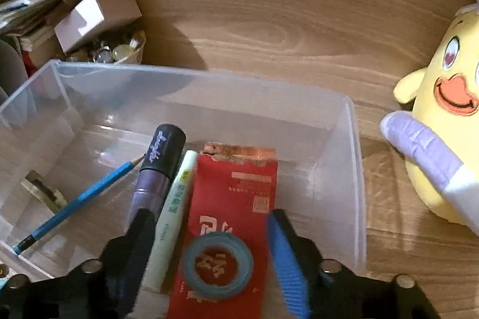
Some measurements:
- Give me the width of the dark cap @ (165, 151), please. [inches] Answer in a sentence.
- To fit around the dark cap @ (165, 151), the fingers should spread 0.9 in.
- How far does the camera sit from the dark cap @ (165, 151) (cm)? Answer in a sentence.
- The dark cap @ (165, 151) has a depth from the camera of 19.1 cm.
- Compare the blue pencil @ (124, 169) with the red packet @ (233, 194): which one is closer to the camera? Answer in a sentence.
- Comparing the blue pencil @ (124, 169) with the red packet @ (233, 194), the nearer to the camera is the red packet.
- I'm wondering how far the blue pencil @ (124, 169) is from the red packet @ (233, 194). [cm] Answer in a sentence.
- From the red packet @ (233, 194) to the blue pencil @ (124, 169) it is 9.2 cm.
